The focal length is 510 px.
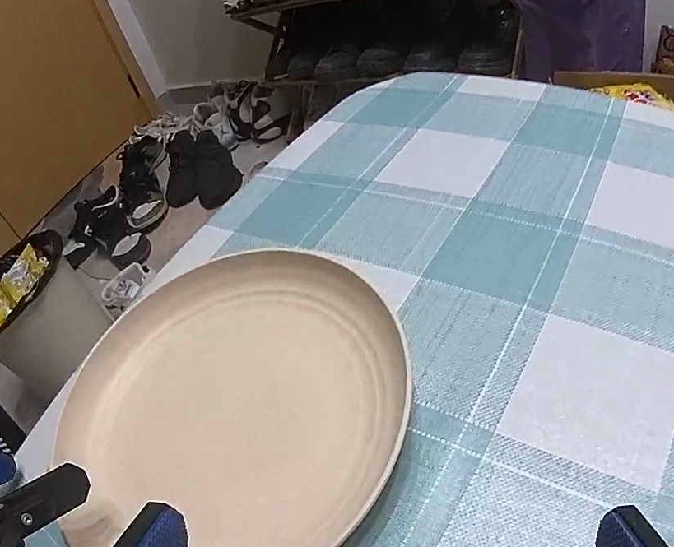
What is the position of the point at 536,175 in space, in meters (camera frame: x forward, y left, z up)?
(0.320, -0.131, 0.070)

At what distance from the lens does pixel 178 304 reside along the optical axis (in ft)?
0.977

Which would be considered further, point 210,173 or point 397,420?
point 210,173

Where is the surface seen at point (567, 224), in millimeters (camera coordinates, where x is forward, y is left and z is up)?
(279, -135, 33)

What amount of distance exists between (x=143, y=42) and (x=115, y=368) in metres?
1.943

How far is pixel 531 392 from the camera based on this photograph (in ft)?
0.690

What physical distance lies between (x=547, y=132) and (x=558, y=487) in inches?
10.90

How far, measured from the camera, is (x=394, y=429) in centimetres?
19.7

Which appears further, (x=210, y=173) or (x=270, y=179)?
(x=210, y=173)

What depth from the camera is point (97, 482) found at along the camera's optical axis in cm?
23.0

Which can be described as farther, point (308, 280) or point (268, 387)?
point (308, 280)

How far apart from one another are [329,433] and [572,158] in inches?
9.97

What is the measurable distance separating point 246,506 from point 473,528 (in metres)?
0.101

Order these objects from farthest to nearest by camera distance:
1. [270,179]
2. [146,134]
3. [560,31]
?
[146,134], [560,31], [270,179]

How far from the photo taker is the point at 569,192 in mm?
301

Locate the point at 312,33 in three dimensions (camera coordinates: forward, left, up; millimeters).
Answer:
(1180, 75, 614)

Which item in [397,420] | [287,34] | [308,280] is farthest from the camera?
[287,34]

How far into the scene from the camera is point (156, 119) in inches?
69.71

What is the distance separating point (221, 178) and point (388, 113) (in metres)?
0.915

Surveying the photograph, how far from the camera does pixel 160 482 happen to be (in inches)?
9.05

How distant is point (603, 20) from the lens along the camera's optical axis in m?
0.668

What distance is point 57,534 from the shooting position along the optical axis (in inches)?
8.81

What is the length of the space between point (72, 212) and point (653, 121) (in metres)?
1.725
